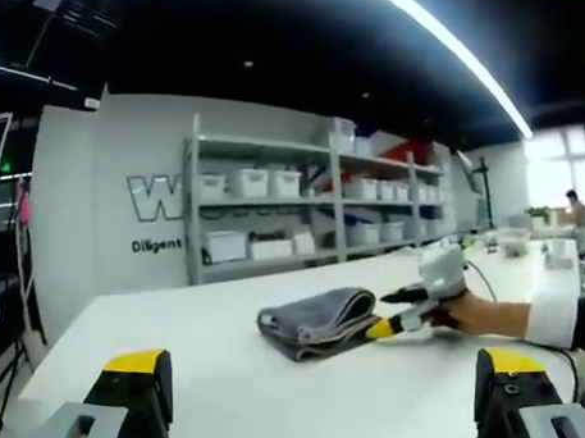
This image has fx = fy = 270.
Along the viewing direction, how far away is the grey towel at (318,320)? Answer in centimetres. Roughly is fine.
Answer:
42 cm.
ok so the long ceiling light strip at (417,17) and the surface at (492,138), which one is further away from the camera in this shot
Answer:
The surface at (492,138).
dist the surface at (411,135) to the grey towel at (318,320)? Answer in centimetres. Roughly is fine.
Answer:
515 cm.
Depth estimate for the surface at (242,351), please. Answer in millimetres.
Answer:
425 mm.
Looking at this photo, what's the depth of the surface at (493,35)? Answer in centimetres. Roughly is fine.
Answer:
183 cm.
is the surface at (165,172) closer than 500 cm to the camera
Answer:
Yes.
